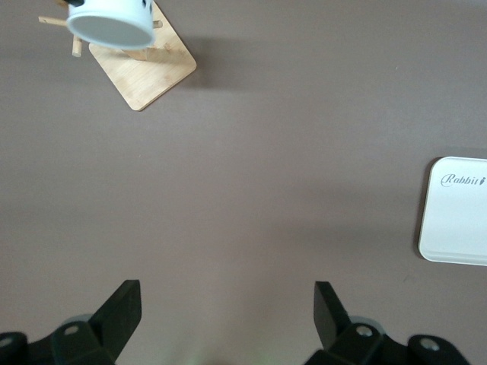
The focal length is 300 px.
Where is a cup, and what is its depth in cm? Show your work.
Position in the image: (119, 24)
Edges: (67, 25), (152, 25)
Size in the image = 152 - 67 = 85 px
Physical size ≈ 9.5 cm
Depth = focal length × physical size / size in the image = 300 × 9.5 / 85 = 33.5 cm
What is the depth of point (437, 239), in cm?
61.3
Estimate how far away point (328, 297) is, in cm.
13.0
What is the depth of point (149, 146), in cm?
61.2
